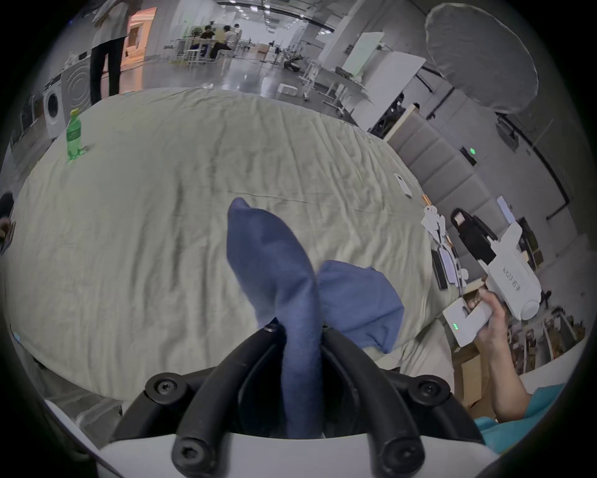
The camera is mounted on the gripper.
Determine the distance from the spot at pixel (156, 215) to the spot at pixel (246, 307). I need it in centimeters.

Going straight from the spot at pixel (156, 215) to the spot at pixel (246, 307) covers 23.2 centimeters.

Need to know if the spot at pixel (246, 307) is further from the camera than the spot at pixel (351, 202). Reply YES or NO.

NO

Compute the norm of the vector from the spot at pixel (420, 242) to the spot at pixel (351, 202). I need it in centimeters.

The 3D distance between the spot at pixel (420, 242) and the spot at pixel (351, 202) comes to 33.0 centimeters.

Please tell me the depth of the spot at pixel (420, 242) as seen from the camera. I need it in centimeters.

The distance between the lens and the spot at pixel (420, 242) is 56.3 centimeters.

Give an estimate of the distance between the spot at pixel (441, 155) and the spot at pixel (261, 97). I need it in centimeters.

Measured in 3D, the distance from the spot at pixel (441, 155) to the spot at pixel (261, 97) is 105.3 centimeters.

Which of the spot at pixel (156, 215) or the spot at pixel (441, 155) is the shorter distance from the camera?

For the spot at pixel (156, 215) versus the spot at pixel (441, 155), closer to the camera is the spot at pixel (156, 215).

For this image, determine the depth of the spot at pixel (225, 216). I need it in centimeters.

The range from the camera to the spot at pixel (225, 216) is 31.1 centimeters.

